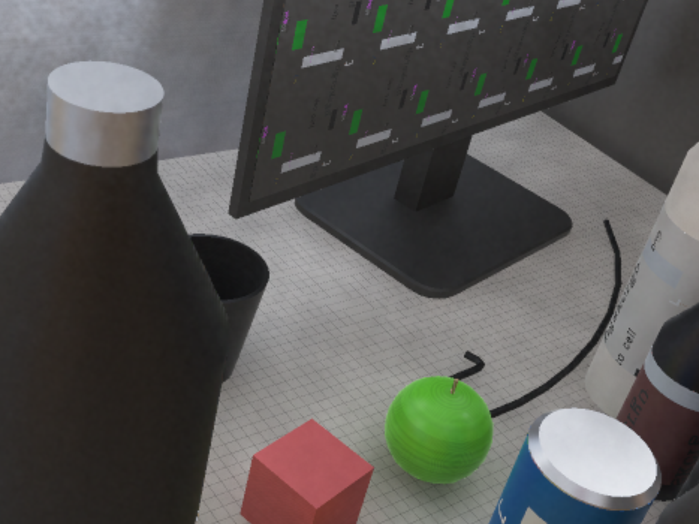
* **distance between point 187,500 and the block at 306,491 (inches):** 7.8
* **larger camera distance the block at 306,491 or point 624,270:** point 624,270
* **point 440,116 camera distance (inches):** 30.7
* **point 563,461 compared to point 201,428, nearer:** point 201,428
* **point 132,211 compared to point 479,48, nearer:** point 132,211
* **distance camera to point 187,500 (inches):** 12.8
